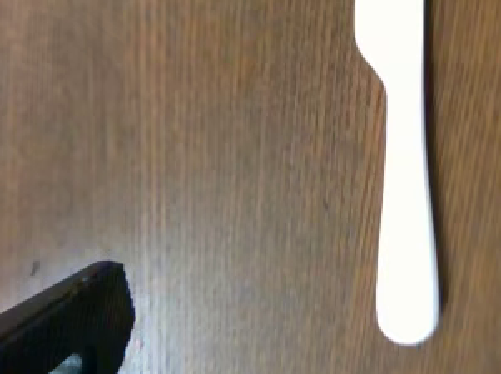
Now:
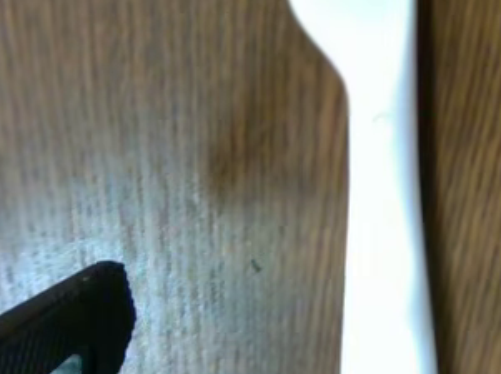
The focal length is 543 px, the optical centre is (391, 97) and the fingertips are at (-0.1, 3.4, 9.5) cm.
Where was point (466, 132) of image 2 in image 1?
[452, 116]
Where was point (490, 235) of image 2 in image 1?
[467, 182]
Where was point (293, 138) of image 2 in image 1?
[352, 121]
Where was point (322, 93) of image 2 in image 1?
[370, 93]
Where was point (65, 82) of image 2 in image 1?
[220, 89]
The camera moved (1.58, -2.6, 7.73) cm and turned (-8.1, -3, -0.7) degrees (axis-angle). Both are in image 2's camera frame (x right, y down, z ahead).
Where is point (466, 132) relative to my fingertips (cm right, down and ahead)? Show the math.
In image 1: (452, 116)
Lens distortion: small
Without the rotation = (452, 116) rotated by (8.1, 3, 0.7) degrees = (482, 40)
Disparity in y = 40 - 132 = -92 px
Pixels from centre = 40 - 97 = -57 px
Depth = (focal length * move down - pixels from centre * move ahead) / disparity = (543 * (-2.6) - (-57) * 7.73) / (-92) = (-1411.8 - (-440.61)) / (-92) = -971.19 / (-92) = 10.6 cm
Right of the camera = (x - centre x) * depth / focal length = (466 - 391) * 10.6 / 543 = 1.5 cm
Down from the camera = (y - centre y) * depth / focal length = (132 - 97) * 10.6 / 543 = 0.7 cm
Offset = (right, down, depth) - fingertips = (1.5, 0.7, 10.6) - (-0.1, 3.4, 9.5) = (1.6, -2.7, 1.1) cm
Between the fingers? no
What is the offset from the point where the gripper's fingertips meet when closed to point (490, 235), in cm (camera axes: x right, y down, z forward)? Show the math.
In image 1: (467, 182)
Lens distortion: small
Without the rotation = (467, 182) rotated by (8.1, 3, 0.7) degrees = (495, 106)
Disparity in y = 106 - 235 = -129 px
Pixels from centre = 106 - 97 = 9 px
Depth = (focal length * move down - pixels from centre * move ahead) / disparity = (543 * (-2.6) - 9 * 7.73) / (-129) = (-1411.8 - 69.57) / (-129) = -1481.37 / (-129) = 11.5 cm
Right of the camera = (x - centre x) * depth / focal length = (490 - 391) * 11.5 / 543 = 2.1 cm
Down from the camera = (y - centre y) * depth / focal length = (235 - 97) * 11.5 / 543 = 2.9 cm
Offset = (right, down, depth) - fingertips = (2.1, 2.9, 11.5) - (-0.1, 3.4, 9.5) = (2.2, -0.5, 2.0) cm
Between the fingers? no
